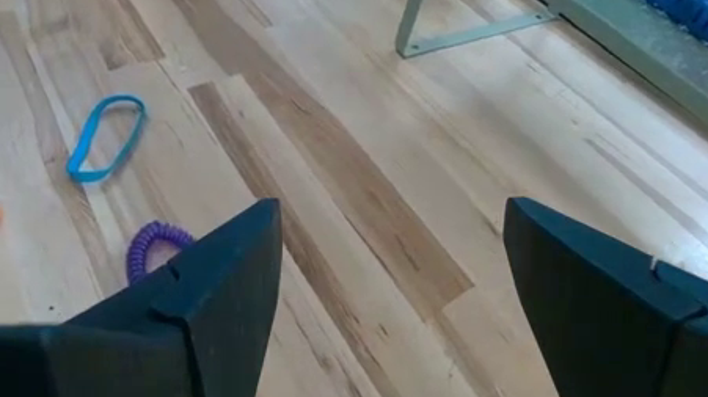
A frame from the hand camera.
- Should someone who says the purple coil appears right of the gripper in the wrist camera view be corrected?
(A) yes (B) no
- (A) yes
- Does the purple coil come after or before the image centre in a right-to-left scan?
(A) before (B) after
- (B) after
